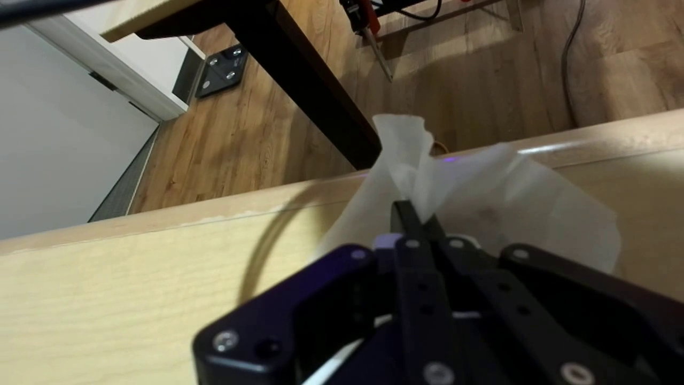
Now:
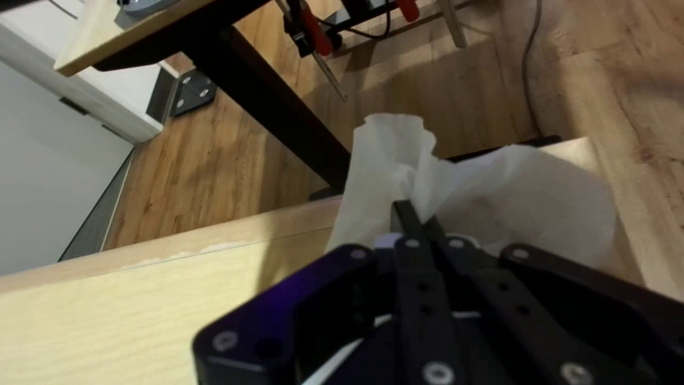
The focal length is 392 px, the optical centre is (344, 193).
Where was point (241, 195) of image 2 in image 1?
[264, 178]
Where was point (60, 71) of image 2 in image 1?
[103, 37]
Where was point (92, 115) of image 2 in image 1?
[120, 91]
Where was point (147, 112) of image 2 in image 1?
[173, 92]
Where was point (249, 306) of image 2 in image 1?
on the gripper
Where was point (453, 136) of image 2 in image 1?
[486, 130]
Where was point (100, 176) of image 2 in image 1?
[125, 152]
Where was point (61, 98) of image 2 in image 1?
[91, 72]
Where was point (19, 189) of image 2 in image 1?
[47, 159]
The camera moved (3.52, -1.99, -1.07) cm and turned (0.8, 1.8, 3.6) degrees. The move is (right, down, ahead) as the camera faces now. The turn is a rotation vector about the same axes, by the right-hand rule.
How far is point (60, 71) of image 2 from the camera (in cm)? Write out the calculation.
Same point in image 1: (103, 37)
Lens distortion: small
Corrected for the turn = (103, 37) rotated by (-0.8, -1.8, -3.6) degrees = (78, 56)
Disparity in x = 78 - 60 = 18 px
Pixels from centre = 78 - 344 = -266 px
Depth = (focal length * move right - pixels from centre * move ahead) / disparity = (392 * 3.52 - (-266) * (-1.07)) / 18 = (1379.84 - 284.62) / 18 = 1095.22 / 18 = 60.8 cm
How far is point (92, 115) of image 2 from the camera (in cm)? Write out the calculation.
Same point in image 1: (120, 91)
Lens distortion: small
Corrected for the turn = (120, 91) rotated by (-0.8, -1.8, -3.6) degrees = (98, 110)
Disparity in x = 98 - 92 = 6 px, too small to triangulate
Depth by eye ≈ 178.5 cm
